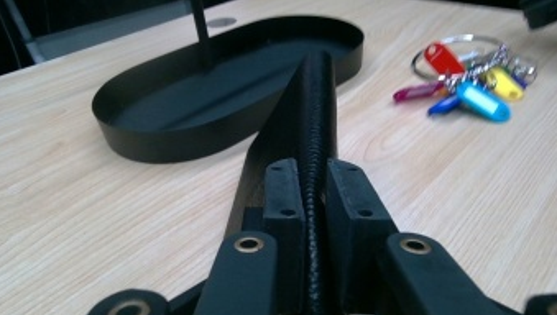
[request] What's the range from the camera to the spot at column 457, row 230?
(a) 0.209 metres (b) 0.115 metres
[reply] a
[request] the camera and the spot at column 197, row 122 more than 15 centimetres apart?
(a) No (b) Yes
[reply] b
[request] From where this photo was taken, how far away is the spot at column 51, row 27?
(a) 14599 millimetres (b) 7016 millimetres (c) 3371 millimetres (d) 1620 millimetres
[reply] d
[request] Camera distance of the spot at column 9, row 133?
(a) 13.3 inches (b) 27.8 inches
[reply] a
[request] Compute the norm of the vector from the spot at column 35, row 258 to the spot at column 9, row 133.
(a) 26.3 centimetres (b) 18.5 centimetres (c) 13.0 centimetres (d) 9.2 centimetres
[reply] b
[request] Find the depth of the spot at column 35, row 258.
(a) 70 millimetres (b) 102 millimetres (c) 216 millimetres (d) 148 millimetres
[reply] c
